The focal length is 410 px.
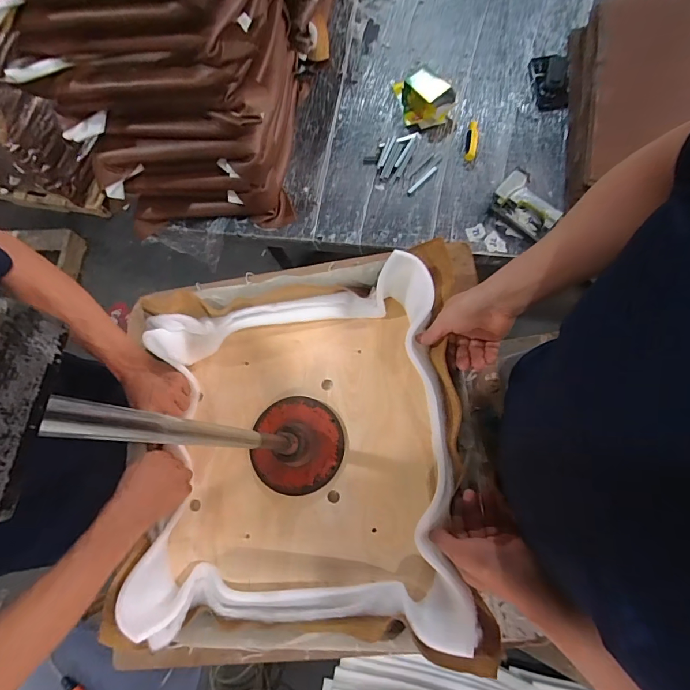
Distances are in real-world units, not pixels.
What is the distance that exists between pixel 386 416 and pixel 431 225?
63.7cm

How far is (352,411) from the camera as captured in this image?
645mm

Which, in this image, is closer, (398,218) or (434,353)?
(434,353)

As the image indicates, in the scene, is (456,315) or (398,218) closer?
(456,315)

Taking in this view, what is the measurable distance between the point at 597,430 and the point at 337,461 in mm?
349

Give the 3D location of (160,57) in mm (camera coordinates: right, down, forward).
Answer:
(-353, -548, 788)

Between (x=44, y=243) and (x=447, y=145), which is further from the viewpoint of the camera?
(x=44, y=243)

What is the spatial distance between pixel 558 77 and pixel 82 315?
49.82 inches

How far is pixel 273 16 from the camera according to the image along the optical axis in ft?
3.33

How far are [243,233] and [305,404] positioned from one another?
0.70m

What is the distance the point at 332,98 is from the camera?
4.102 ft

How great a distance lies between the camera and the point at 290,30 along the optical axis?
1.10 metres

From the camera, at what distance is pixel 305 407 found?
2.121 ft

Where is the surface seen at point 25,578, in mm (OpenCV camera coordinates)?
(-467, 340, 602)

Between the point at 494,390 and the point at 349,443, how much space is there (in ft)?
0.81

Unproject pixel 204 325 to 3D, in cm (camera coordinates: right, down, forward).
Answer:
(-23.3, -3.2, 68.4)

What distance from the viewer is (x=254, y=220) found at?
114.4 centimetres

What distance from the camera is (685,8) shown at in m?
1.00

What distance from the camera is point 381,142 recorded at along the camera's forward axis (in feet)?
3.80

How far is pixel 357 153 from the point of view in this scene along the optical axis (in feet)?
3.84

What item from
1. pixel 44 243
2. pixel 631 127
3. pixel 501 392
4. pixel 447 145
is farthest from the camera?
pixel 44 243

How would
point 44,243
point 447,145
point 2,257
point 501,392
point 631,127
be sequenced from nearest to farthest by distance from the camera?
point 2,257, point 501,392, point 631,127, point 447,145, point 44,243

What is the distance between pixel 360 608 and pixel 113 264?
219.7 cm
